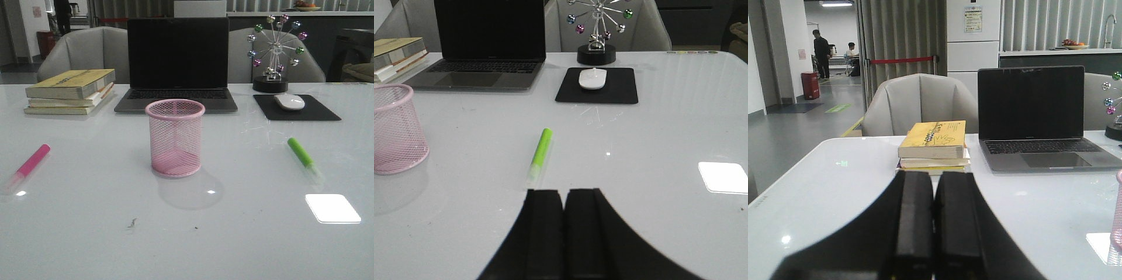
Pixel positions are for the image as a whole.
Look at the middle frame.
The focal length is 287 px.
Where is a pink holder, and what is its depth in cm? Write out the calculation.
Location: (394, 130)
Edge pixels: (401, 84), (401, 171)
Span in pixels = 171 − 84 = 87 px
Real span ≈ 12.5 cm
Distance from the camera = focal length × real span ÷ span in pixels = 287 × 12.5 ÷ 87 = 41.2 cm
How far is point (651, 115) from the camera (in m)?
0.512
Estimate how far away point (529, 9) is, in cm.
75.2
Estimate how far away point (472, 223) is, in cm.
31.9
